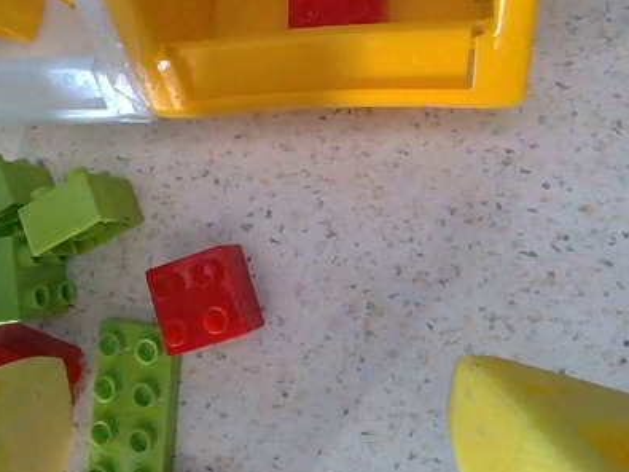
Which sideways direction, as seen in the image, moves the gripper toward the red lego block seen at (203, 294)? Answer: left
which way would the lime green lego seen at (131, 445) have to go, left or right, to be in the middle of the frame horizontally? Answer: right
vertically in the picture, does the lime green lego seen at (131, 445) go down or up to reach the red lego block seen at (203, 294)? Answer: up
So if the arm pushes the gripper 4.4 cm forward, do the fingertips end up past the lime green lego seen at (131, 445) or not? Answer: No.
